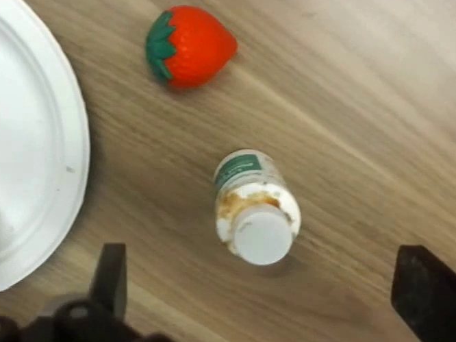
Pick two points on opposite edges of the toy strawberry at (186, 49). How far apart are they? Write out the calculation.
Actual span ≈ 4.3 cm
Edge pixels: (156, 19), (214, 77)
Span in pixels = √((214 - 156)² + (77 - 19)²) = 82 px
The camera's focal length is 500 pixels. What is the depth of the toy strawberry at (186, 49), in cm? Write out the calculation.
Depth = focal length · actual span / span in pixels = 500 · 4.3 / 82 = 26.2 cm
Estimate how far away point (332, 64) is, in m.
0.30
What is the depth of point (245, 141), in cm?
31.5
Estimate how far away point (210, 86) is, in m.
0.31
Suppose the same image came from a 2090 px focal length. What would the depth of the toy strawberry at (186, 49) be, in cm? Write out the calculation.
Depth = focal length · actual span / span in pixels = 2090 · 4.3 / 82 = 109.6 cm
